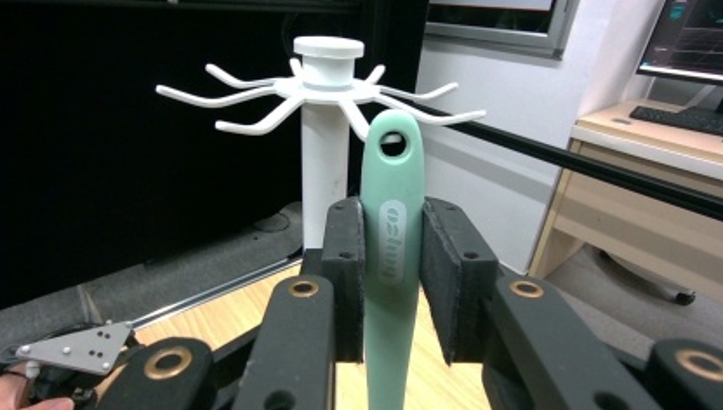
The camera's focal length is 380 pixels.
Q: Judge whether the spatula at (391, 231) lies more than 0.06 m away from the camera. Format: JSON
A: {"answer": true}
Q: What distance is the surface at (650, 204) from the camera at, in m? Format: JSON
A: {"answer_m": 1.22}
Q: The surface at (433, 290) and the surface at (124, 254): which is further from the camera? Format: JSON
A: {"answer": "surface at (124, 254)"}
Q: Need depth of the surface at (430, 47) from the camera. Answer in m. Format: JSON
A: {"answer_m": 1.64}
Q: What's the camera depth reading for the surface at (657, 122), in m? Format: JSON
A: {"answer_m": 1.29}
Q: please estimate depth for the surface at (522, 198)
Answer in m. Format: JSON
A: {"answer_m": 1.50}
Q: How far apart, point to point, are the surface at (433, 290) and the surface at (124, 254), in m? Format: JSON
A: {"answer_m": 1.51}
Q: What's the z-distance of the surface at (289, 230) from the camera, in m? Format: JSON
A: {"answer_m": 1.85}
